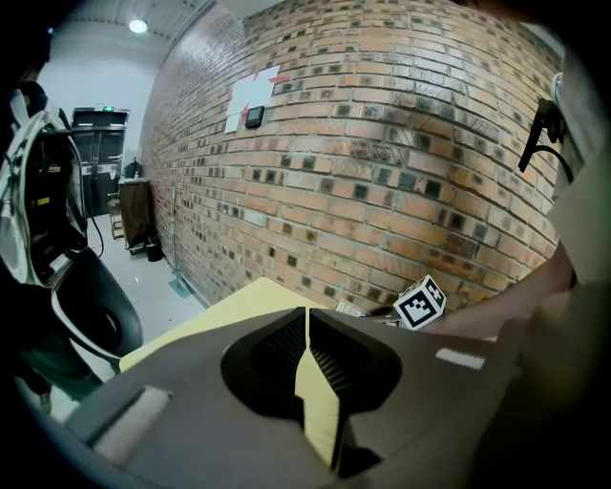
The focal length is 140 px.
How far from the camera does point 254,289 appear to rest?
55.5 cm

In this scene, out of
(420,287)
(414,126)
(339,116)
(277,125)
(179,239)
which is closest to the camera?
(420,287)

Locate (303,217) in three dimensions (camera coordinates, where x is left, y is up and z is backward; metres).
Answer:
(0.013, 0.083, -0.498)

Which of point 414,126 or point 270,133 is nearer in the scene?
point 414,126

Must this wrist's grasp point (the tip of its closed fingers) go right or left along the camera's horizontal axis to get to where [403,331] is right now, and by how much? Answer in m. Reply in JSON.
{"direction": "right", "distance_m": 0.043}

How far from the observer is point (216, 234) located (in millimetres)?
770

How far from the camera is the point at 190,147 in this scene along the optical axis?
745mm

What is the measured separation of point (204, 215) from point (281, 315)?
0.962 m

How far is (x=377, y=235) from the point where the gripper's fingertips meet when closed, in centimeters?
36.5

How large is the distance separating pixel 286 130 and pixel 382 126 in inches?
12.62

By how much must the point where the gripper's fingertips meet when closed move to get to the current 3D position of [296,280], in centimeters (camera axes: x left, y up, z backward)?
(5.0, -10.8, -46.8)

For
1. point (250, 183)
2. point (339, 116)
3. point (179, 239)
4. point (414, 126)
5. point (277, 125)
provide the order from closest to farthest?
point (414, 126) → point (339, 116) → point (277, 125) → point (250, 183) → point (179, 239)

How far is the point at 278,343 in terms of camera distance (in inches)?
2.70

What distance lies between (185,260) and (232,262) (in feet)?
2.717

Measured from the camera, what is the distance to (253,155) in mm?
529

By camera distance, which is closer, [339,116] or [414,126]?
[414,126]

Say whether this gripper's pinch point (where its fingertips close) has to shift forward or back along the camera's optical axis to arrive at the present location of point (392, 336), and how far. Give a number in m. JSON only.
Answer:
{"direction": "back", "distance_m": 0.053}

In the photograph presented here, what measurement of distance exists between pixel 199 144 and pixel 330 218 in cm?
97.1

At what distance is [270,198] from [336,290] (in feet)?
1.418

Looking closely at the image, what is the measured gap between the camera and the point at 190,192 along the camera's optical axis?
0.831m

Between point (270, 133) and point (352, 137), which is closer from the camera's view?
point (352, 137)

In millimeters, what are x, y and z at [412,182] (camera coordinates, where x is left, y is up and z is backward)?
(-291, 159, -327)

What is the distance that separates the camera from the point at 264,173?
20.64 inches

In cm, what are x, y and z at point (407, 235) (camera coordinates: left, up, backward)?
(-28.9, 1.6, -36.6)

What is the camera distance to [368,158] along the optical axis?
36.1 cm

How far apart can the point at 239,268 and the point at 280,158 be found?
59.0 cm

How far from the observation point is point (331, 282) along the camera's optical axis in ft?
1.665
